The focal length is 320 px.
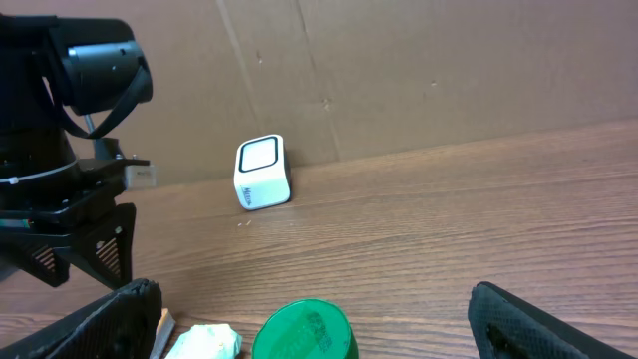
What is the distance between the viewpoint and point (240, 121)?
672 millimetres

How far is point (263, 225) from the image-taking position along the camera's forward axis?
1.663 feet

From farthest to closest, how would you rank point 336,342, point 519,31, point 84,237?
1. point 519,31
2. point 84,237
3. point 336,342

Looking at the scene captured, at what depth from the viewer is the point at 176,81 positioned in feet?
2.181

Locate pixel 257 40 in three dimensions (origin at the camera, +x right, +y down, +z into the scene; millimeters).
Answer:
(-105, -249, 582)

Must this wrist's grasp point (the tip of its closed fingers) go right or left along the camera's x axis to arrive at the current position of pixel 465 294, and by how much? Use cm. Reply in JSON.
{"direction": "right", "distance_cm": 13.9}

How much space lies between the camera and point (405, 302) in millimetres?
310

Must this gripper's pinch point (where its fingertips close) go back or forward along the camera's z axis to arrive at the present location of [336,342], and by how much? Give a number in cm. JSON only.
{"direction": "forward", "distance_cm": 10.2}

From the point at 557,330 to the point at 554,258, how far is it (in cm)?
31.0

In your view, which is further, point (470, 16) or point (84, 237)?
point (470, 16)

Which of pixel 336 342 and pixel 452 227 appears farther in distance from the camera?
pixel 452 227

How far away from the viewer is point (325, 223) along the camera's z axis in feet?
1.531

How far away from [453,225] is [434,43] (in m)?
0.300

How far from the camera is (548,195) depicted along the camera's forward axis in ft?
1.286

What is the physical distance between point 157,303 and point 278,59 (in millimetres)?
557

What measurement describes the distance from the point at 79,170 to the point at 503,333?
31.0 cm

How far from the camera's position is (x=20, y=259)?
0.882 ft

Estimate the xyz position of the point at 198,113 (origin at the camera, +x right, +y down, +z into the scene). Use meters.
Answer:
(-0.250, -0.139, 0.689)

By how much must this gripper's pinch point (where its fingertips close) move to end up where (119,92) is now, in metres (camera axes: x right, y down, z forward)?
(-0.153, -0.102, 0.154)

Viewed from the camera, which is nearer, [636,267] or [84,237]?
[84,237]

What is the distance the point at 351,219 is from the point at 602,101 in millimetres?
431

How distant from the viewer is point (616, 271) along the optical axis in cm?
28.1

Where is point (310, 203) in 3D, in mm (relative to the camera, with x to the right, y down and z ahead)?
(-9, 42, 529)

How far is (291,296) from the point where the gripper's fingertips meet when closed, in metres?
0.281

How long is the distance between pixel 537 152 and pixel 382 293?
35.0 cm

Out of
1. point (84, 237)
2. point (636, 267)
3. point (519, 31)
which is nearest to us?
point (84, 237)

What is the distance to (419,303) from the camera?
306 mm
